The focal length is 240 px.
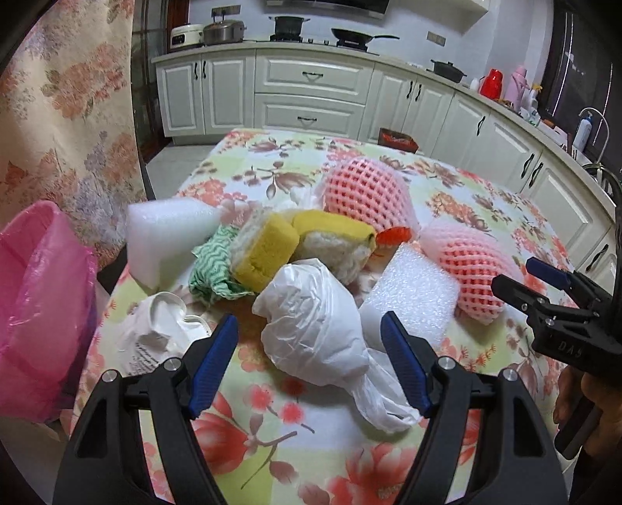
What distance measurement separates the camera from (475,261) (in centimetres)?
17.8

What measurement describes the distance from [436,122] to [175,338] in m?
1.846

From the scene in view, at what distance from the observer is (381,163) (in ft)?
0.740

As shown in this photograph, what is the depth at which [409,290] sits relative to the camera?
151mm

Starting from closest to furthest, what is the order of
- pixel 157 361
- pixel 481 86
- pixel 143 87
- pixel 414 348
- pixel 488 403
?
pixel 488 403, pixel 414 348, pixel 157 361, pixel 481 86, pixel 143 87

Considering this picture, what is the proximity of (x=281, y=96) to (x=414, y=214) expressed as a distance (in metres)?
1.509

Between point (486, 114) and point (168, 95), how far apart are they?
6.787 ft

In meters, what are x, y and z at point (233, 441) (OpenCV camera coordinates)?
(-0.051, 0.126, 0.120)

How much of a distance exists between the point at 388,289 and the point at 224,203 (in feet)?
0.685

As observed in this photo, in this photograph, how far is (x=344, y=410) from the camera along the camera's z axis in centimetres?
14.3

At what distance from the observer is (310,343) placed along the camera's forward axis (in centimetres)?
12.1

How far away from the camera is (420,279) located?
158mm

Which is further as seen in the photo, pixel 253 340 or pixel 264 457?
pixel 253 340

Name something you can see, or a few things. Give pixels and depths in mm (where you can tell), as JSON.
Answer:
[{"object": "crumpled white plastic bag", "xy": [315, 330], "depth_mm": 121}, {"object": "pink-lined bin", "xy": [42, 310]}]

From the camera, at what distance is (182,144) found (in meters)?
1.584

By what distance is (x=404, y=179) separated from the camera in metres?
0.350

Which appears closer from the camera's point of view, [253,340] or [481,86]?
[253,340]

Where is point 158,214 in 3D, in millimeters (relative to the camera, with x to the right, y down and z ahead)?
(-127, -35, 171)
